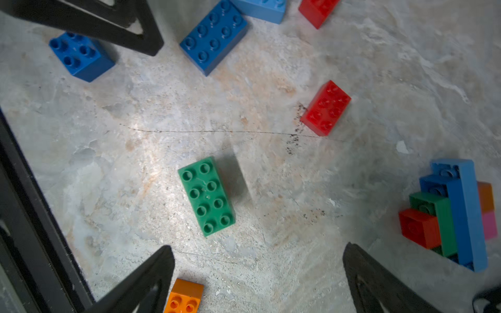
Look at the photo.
The width across the green lego brick at 199,175 works out to 3.2 cm.
The width across the red oblong lego brick at 331,100 works out to 3.3 cm.
Measured from the camera, the green lego brick at 199,175 is 15.9 cm away.
The vector from the green lego brick at 199,175 to the red oblong lego brick at 331,100 has a length of 15.5 cm.
The physical length of the green lego brick at 199,175 comes to roughly 6.3 cm.
